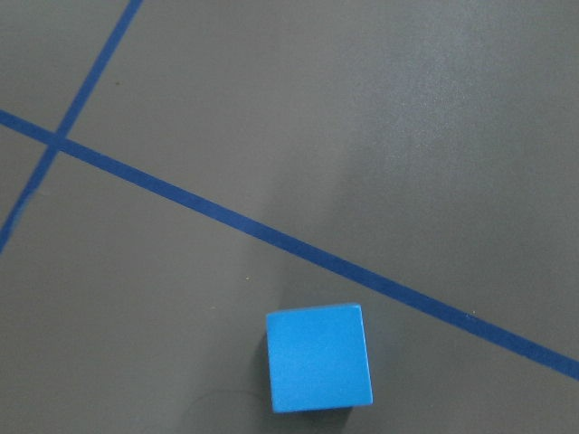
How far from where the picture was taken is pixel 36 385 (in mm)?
242

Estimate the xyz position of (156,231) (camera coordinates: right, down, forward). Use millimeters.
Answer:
(-80, 9, 251)

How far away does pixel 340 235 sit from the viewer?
0.246 m

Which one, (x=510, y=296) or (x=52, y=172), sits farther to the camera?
(x=52, y=172)

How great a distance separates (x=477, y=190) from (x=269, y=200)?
123 mm

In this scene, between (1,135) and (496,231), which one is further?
(1,135)

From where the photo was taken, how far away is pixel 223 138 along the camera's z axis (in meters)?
0.257

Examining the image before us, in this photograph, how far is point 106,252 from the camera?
25.1 cm

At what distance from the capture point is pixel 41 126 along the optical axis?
0.868 feet

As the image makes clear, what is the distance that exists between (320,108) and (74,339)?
0.661ft

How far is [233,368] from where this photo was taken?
0.781ft

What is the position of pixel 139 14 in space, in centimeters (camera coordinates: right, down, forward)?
(-9.8, -13.2, 27.2)

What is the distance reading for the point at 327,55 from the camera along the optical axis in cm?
26.1

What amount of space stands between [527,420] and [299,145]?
0.201m

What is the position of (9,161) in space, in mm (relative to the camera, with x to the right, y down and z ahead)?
(-177, -34, 262)

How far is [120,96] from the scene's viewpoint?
10.42 inches

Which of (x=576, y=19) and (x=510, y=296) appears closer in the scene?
(x=510, y=296)

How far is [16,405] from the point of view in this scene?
24.1cm

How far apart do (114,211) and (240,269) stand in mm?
86

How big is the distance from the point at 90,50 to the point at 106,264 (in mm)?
140

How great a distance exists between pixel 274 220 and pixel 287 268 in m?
0.030
